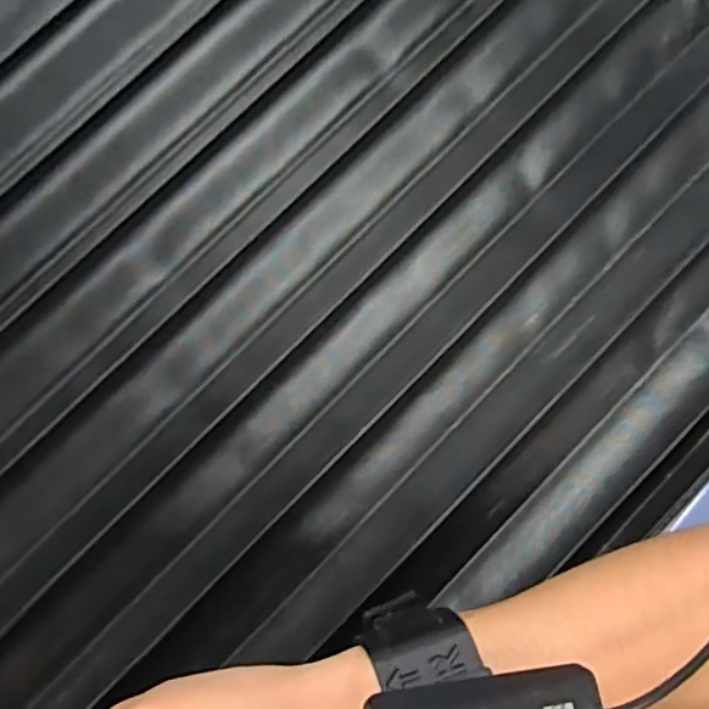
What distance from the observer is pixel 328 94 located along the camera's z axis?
1.207 feet

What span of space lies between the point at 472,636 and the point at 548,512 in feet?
0.31

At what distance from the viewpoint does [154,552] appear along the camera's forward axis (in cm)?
31.6

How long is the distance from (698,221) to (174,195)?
0.24 m

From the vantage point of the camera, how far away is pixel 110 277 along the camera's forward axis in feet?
1.14

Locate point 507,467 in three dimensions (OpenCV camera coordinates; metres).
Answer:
(0.067, 0.050, 0.306)

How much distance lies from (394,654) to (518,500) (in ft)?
0.37

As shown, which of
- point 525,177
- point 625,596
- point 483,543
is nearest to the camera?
point 625,596

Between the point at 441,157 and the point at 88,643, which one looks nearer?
the point at 88,643

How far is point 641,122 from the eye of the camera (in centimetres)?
35.3

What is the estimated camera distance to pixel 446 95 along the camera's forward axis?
0.36 meters

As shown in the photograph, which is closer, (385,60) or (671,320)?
(671,320)

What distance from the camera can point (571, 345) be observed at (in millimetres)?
319

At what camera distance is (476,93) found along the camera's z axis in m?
0.36

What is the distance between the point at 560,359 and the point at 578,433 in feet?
0.11

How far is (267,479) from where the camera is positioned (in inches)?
12.80

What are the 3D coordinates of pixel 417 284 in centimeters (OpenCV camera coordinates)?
(3.0, -3.1, 33.9)

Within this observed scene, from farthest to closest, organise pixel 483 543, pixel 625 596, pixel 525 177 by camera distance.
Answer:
pixel 525 177 → pixel 483 543 → pixel 625 596

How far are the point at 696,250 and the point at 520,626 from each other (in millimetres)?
190

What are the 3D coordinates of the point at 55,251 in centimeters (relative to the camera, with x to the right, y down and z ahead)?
(-13.7, -4.5, 36.2)

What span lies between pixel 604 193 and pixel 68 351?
25.5cm

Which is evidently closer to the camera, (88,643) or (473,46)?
(88,643)

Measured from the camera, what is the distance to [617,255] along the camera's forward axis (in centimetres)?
33.6
